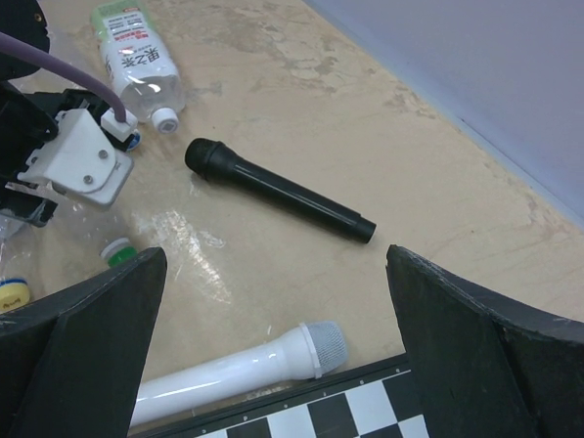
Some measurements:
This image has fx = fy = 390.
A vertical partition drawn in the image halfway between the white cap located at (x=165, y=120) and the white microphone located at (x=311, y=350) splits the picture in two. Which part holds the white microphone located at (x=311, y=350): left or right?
right
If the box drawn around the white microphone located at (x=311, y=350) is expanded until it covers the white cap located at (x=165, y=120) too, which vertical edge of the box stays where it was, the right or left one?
right
